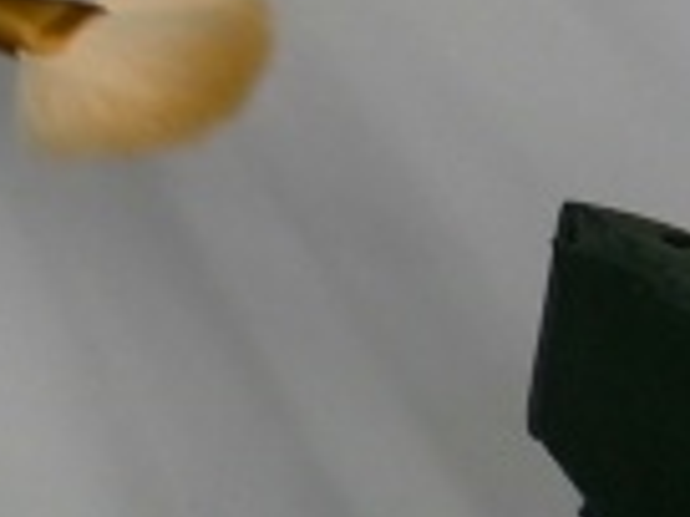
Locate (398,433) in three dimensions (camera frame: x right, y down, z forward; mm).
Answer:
(8, 30, 203)

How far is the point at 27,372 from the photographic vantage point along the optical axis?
20.5 centimetres

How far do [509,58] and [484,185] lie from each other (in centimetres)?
3.2

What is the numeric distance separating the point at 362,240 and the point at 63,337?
6.1cm

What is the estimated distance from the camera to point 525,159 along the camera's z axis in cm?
23.1

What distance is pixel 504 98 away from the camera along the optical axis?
0.238 m

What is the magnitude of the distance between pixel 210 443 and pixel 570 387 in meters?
0.112

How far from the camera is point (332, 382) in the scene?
0.207 metres

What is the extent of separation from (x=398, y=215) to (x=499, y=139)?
0.027 meters

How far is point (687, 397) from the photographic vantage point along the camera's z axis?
3.40 inches

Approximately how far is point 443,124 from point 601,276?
0.143 meters

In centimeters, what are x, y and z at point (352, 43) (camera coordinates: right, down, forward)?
(0.1, -4.7, 24.3)

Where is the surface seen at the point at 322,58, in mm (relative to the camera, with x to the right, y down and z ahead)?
(-6, -43, 242)

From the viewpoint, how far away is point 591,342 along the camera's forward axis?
96mm

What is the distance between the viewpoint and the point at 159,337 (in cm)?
20.9

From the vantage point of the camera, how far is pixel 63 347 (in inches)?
8.17

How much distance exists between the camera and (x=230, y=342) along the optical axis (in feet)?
0.688
